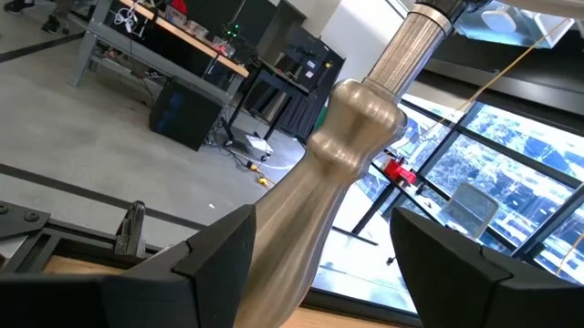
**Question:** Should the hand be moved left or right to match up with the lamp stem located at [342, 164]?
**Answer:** Right!

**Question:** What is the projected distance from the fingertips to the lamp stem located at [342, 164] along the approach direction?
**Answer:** Approx. 0.031 metres.

